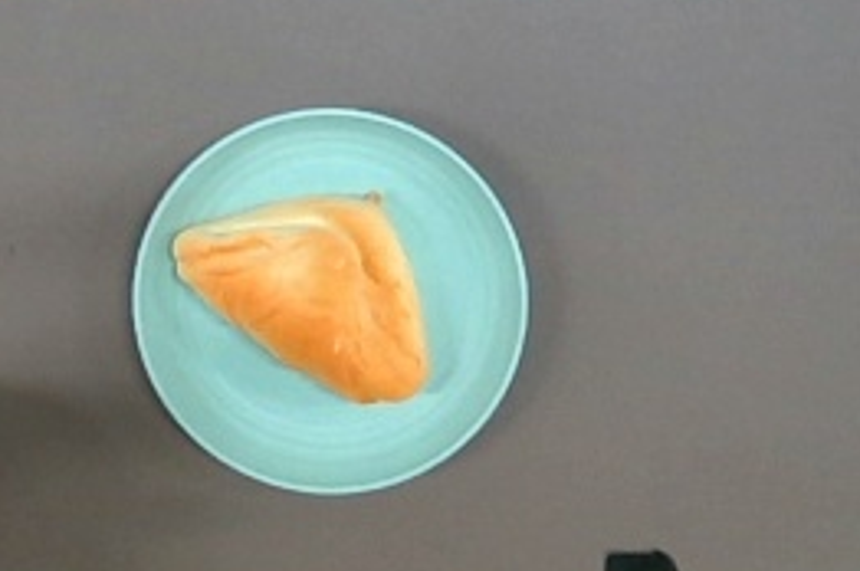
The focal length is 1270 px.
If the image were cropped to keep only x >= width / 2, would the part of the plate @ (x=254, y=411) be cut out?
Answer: Yes.
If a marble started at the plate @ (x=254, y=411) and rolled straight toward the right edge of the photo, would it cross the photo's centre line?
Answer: Yes.
